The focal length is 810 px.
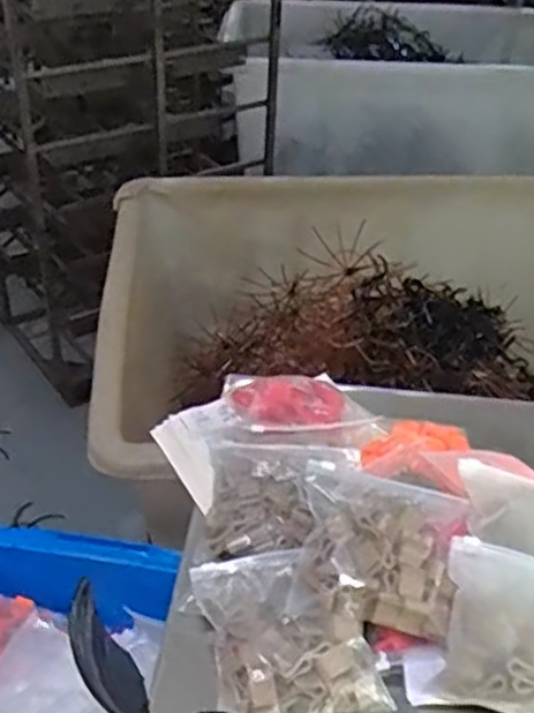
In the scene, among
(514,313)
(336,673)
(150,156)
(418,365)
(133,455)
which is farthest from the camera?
(150,156)

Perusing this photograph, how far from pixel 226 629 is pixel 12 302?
1739mm

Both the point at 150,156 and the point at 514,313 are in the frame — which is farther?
the point at 150,156

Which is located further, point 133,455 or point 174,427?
point 133,455

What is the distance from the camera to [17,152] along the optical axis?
215.3 centimetres

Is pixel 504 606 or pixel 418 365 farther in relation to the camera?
pixel 418 365

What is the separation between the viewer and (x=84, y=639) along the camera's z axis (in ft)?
1.236

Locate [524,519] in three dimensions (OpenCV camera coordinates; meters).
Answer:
(0.226, 0.144, 0.706)

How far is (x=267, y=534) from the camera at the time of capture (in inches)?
28.25

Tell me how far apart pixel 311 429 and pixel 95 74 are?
45.63 inches

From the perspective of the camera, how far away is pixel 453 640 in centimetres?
64.4

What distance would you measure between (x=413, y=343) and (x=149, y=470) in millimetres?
597

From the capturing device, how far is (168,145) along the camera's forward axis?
6.716ft

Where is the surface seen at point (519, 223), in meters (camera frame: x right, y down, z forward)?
(0.540, -0.284, 1.740)

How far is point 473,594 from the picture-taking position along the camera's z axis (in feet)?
2.162

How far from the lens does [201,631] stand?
27.51 inches

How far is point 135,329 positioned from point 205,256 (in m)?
0.307

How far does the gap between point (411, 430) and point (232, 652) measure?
13.13 inches

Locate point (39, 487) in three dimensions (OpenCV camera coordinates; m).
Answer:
(-0.536, 0.309, 1.886)

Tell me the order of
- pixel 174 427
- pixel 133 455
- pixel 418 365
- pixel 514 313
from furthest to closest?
pixel 514 313 > pixel 418 365 > pixel 133 455 > pixel 174 427

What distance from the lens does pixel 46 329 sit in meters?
2.328

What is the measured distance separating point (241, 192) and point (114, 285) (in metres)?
0.434

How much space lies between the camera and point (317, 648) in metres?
0.642
